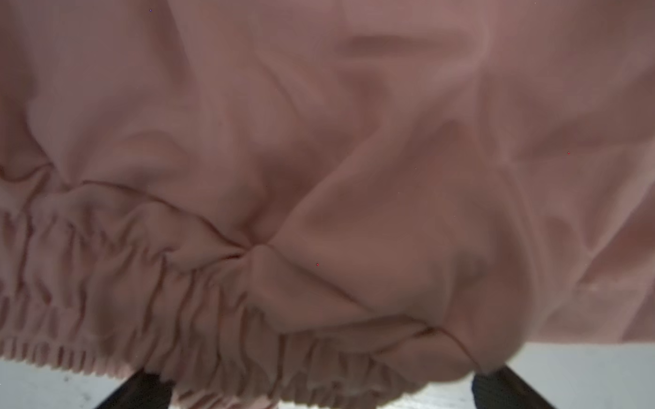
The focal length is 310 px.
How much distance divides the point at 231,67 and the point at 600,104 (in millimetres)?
122

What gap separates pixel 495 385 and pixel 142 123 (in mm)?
123

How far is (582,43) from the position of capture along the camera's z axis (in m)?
0.104

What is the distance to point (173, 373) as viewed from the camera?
0.283ft

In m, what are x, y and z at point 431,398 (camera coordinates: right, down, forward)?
(0.042, 0.072, 0.131)

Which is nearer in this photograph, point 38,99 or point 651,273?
point 38,99

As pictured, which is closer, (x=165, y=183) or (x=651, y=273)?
(x=165, y=183)

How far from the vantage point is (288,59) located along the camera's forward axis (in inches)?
3.88

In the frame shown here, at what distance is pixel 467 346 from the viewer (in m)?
0.092

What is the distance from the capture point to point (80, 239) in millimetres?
90

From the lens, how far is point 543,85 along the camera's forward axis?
10.5cm

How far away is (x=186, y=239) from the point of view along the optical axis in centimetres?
9.4

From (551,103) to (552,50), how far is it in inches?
0.63

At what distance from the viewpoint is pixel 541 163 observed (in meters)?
0.108

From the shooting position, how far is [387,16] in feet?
0.320

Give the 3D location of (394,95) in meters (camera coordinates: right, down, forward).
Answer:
(0.021, -0.033, 0.101)

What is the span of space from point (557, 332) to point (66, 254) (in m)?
0.167

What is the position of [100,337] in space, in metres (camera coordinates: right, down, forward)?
(-0.060, 0.033, 0.084)

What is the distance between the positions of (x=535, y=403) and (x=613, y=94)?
0.095m

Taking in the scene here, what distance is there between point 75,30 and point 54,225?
0.182 ft

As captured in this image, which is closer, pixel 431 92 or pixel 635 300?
pixel 431 92
